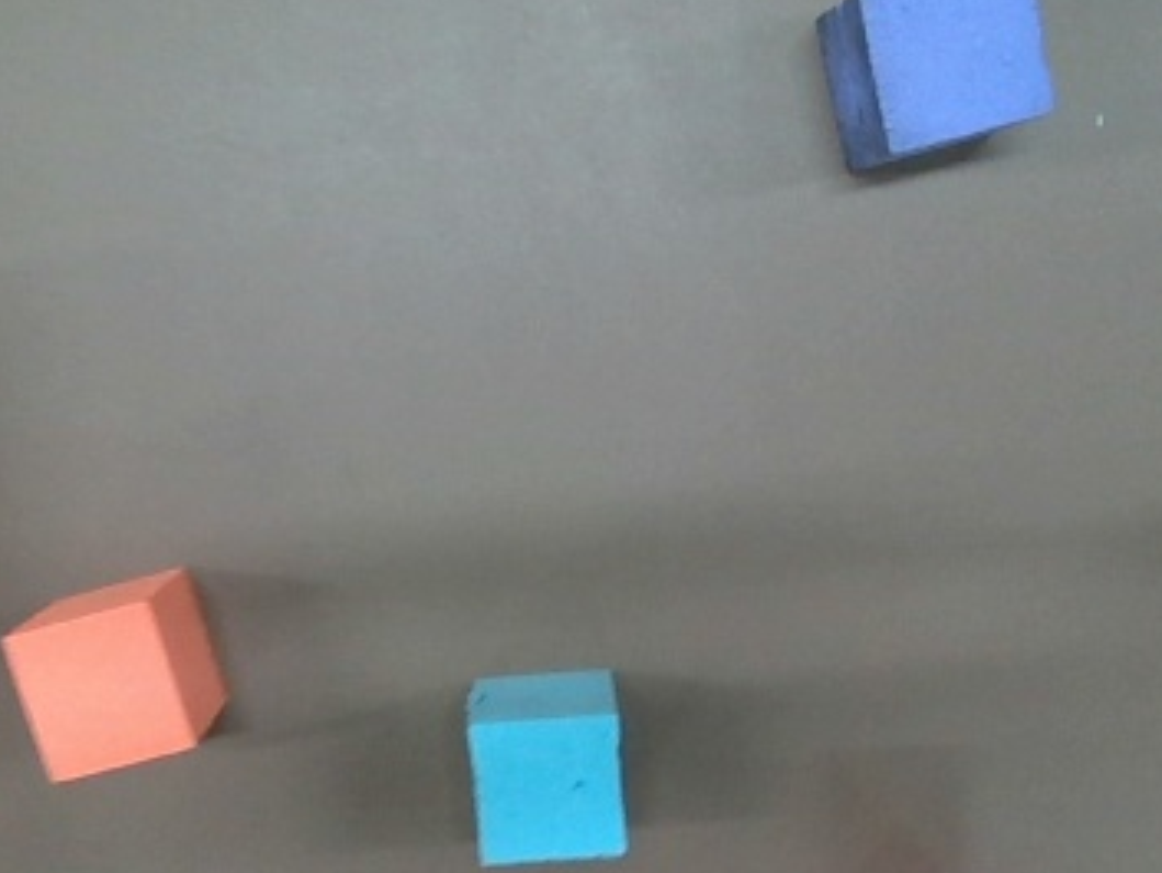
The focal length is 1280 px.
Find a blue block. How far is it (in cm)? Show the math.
Position in the image: (936, 60)
Edge pixels: (831, 87), (1037, 26)
Size in the image = √((1037 - 831)² + (87 - 26)²) = 215 px
True size ≈ 7.2 cm
Distance from the camera = focal length · true size / size in the image = 1280 · 7.2 / 215 = 42.9 cm
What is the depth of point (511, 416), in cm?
52.7
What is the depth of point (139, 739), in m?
0.50
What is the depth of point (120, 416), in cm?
53.0
